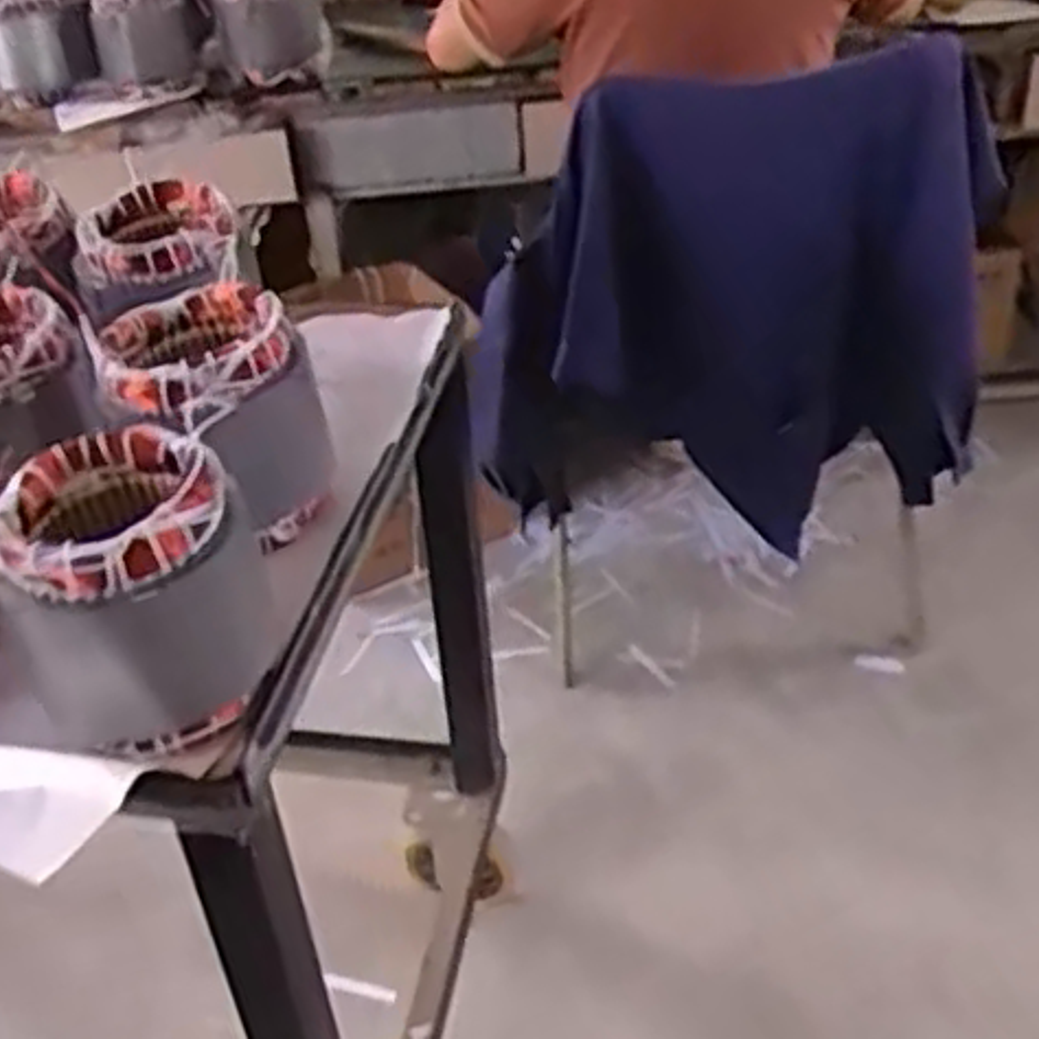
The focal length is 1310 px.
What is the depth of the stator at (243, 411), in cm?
97.7
